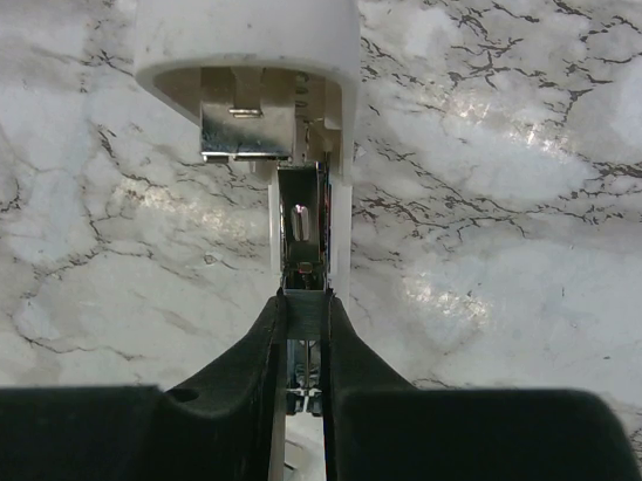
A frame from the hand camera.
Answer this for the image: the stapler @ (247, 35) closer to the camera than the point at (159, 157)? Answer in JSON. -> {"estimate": true}
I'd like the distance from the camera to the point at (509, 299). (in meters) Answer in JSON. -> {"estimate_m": 0.179}
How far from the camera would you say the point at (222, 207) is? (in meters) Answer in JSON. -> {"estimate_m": 0.176}
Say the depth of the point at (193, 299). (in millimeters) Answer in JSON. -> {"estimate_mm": 188}
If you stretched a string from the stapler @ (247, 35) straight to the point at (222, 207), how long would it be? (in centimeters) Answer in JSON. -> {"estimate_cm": 13.0}
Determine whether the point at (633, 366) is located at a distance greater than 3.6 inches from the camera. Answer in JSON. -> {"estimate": true}
